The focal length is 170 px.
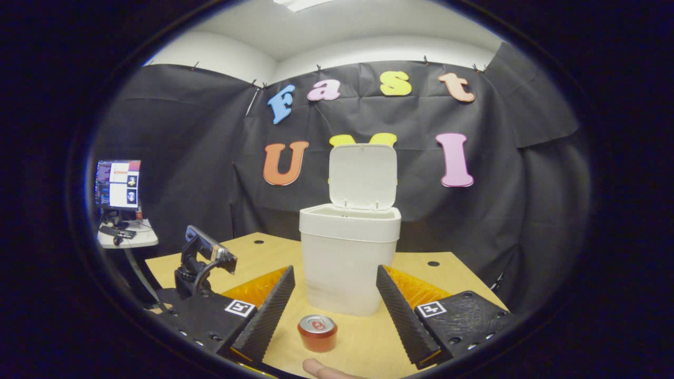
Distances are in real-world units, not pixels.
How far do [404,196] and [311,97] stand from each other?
3.031ft

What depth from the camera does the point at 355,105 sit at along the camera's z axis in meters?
0.845

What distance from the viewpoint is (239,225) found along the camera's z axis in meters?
1.013

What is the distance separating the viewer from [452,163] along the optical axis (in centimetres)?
64.2

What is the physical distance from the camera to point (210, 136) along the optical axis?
0.808m

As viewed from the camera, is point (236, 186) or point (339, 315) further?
point (236, 186)

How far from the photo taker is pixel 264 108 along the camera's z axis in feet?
3.485

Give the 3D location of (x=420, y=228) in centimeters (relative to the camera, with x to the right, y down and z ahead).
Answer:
(38.7, 17.6, 71.4)

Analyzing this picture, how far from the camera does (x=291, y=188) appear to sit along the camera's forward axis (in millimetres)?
929

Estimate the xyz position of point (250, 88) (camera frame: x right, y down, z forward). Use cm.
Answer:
(-77.2, -105.7, 102.0)

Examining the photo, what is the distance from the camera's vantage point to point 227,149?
95.5cm

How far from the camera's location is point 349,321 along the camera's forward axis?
0.297 metres

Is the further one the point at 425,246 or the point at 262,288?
the point at 425,246

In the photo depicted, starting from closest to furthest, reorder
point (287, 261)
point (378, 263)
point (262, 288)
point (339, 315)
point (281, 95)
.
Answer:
point (262, 288) → point (378, 263) → point (339, 315) → point (287, 261) → point (281, 95)

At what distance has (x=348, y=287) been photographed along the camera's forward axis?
11.87 inches

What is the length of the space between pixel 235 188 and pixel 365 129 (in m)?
0.952

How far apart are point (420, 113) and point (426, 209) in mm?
571

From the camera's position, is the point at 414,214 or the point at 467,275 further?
the point at 414,214

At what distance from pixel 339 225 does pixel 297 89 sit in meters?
1.220

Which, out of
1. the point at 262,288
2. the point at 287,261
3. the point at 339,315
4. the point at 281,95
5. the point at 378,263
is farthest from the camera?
the point at 281,95

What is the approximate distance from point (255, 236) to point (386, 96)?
1.211 m

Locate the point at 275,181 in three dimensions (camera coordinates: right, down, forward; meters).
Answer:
(-0.378, -0.095, 0.956)

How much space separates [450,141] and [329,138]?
64.6cm
